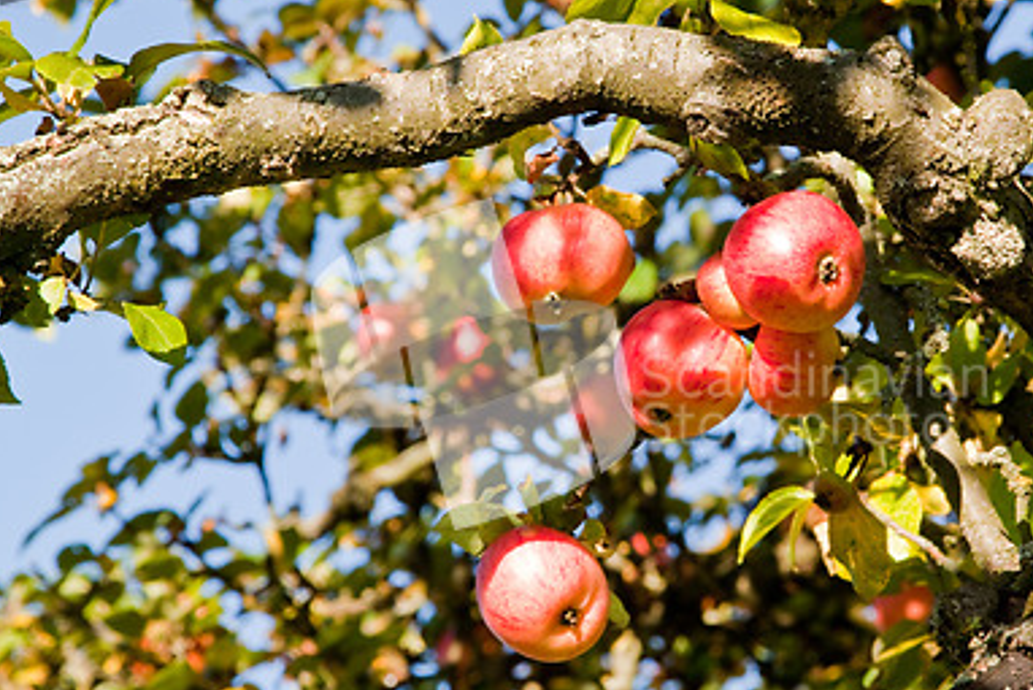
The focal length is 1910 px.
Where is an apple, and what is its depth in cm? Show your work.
Position in the image: (561, 261)
Edge pixels: (493, 274), (631, 247)
Size in the image = √((631 − 493)² + (274 − 247)²) = 141 px
Physical size ≈ 7.1 cm
Distance = focal length × physical size ÷ size in the image = 1910 × 7.1 ÷ 141 = 96.2 cm
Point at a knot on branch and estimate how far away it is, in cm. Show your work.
Position in the image: (999, 136)
Edge pixels: (988, 185), (1010, 90)
Size in the image = √((1010 − 988)² + (185 − 90)²) = 98 px
Physical size ≈ 4.3 cm
Distance = focal length × physical size ÷ size in the image = 1910 × 4.3 ÷ 98 = 83.8 cm
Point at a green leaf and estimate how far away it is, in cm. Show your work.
Position in the image: (177, 50)
Edge pixels: (131, 63), (255, 55)
Size in the image = √((255 − 131)² + (63 − 55)²) = 124 px
Physical size ≈ 6.0 cm
Distance = focal length × physical size ÷ size in the image = 1910 × 6.0 ÷ 124 = 92.4 cm
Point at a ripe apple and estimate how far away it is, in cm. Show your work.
Position in the image: (796, 261)
Edge pixels: (745, 212), (845, 312)
Size in the image = √((845 − 745)² + (312 − 212)²) = 141 px
Physical size ≈ 6.7 cm
Distance = focal length × physical size ÷ size in the image = 1910 × 6.7 ÷ 141 = 90.8 cm
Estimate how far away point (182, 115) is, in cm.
81.9
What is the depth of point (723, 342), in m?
0.979
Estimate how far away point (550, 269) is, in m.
0.964
